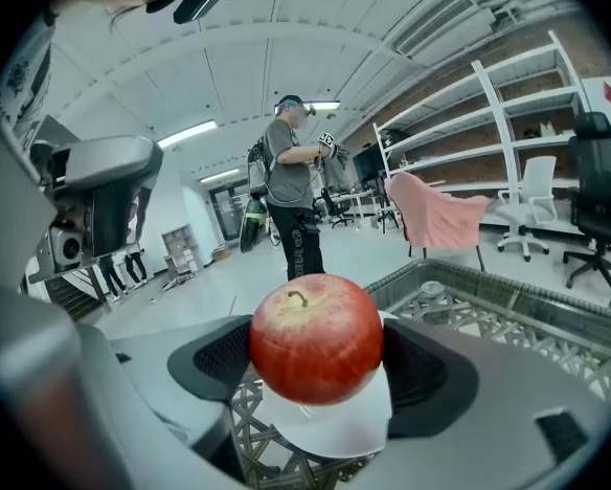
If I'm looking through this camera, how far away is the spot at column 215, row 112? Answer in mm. 1973 mm
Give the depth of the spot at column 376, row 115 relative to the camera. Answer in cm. 273.0 cm
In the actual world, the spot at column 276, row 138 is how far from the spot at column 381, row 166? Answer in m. 2.980 m
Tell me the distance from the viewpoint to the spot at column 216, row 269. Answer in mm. 3457 mm
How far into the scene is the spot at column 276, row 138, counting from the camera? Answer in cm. 82.2 cm
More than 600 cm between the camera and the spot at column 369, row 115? no
